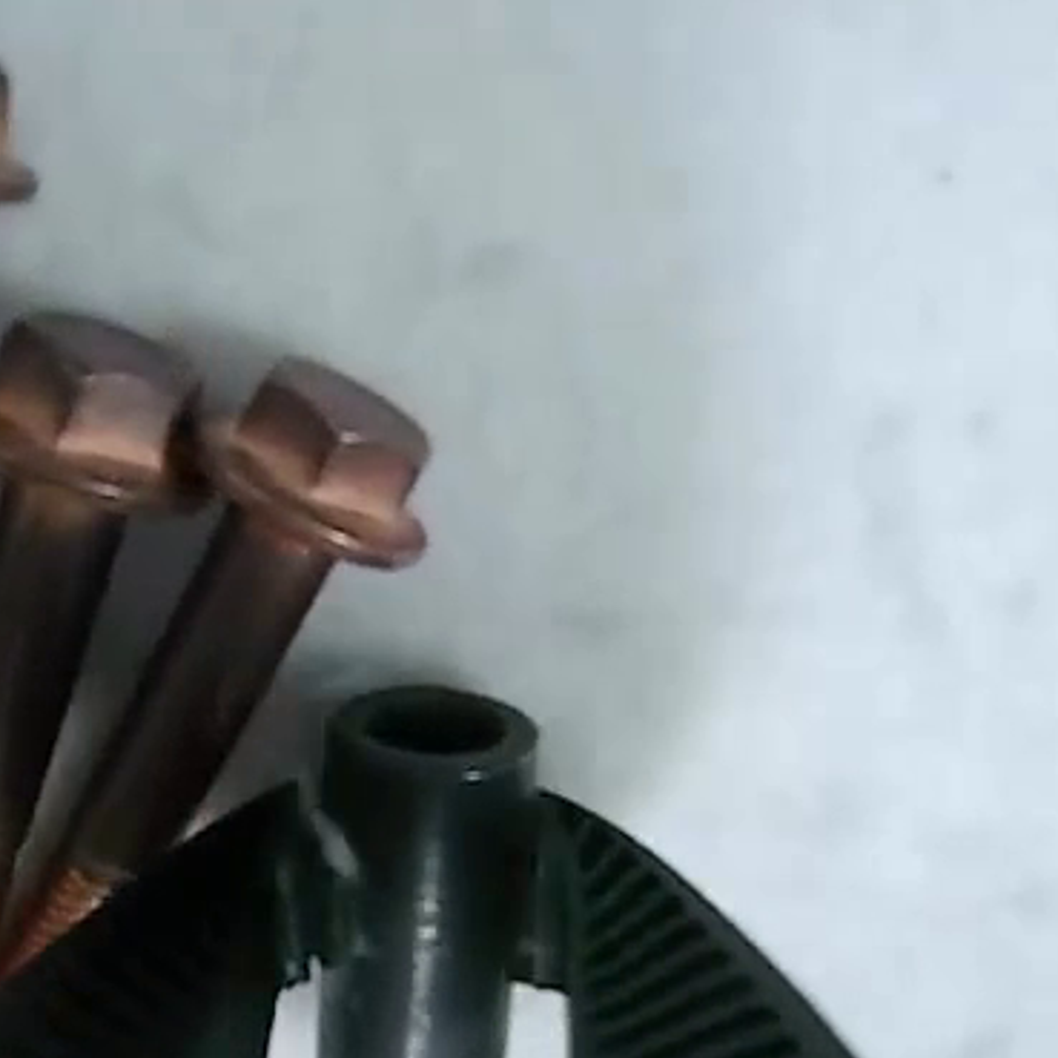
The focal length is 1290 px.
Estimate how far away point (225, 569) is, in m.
0.116
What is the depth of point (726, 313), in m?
0.114
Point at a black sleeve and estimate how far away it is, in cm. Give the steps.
Location: (425, 927)
Edges: (334, 900), (531, 900)
Span in the image = 531 - 334 = 197 px
Physical span ≈ 1.8 cm
Depth = focal length * physical span / span in the image = 1290 * 1.8 / 197 = 11.8 cm
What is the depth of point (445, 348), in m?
0.116
